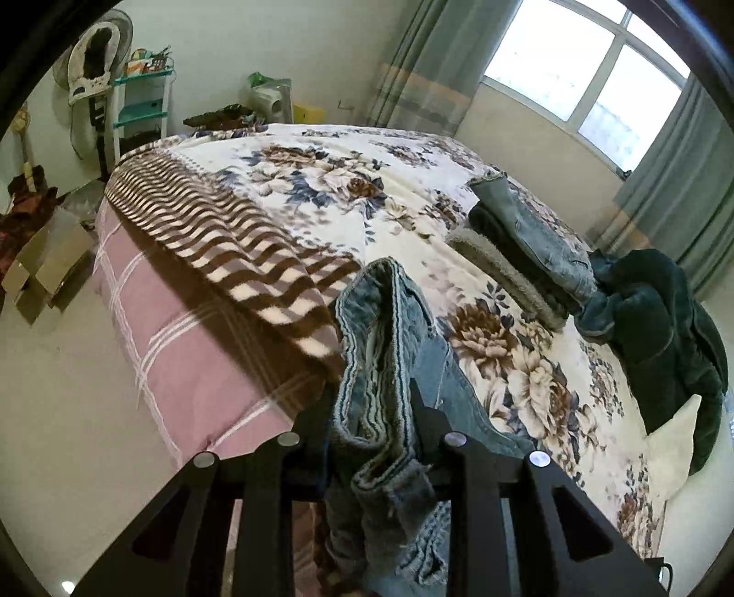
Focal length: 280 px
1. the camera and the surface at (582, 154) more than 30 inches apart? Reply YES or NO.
YES
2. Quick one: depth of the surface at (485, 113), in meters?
1.455 meters
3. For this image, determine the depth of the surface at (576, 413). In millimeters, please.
417 millimeters
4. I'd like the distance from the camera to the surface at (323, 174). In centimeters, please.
57.0 centimeters
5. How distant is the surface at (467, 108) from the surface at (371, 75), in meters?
0.780 meters
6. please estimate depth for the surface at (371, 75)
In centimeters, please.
157.9 centimeters
